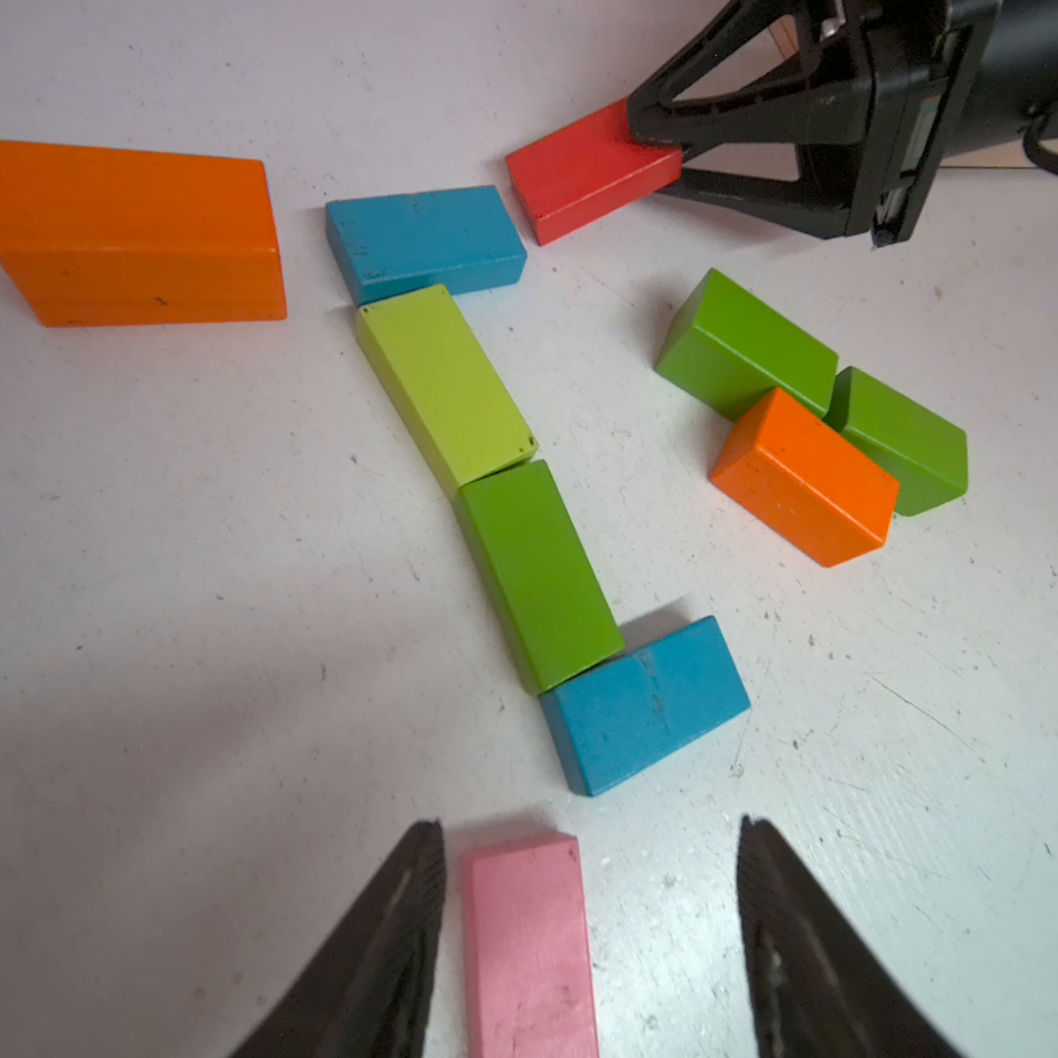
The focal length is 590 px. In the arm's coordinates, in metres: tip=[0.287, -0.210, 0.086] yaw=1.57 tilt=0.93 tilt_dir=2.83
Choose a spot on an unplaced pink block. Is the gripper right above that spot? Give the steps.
Unplaced pink block: at (530, 944)
Spot straight below the gripper: (481, 827)
Offset right in the picture ~ 0.010 m
Offset up in the picture ~ -0.024 m
Picture right, in the arm's axes = (cos(yaw), sin(yaw)) = (cos(1.57), sin(1.57)) = (0.001, 1.000)
Picture up, in the arm's axes = (-sin(yaw), cos(yaw)) = (-1.000, 0.001)
Move = offset right * picture right + offset up * picture up = 0.010 * (0.001, 1.000) + (-0.024) * (-1.000, 0.001) = (0.024, 0.010) m
Target = tip + move = (0.287, -0.210) + (0.024, 0.010) = (0.311, -0.200) m
Distance to move = sqrt(0.024**2 + 0.010**2) = 0.026 m
Lined up (within 0.02 m)? 0.026 >= 0.02, so no
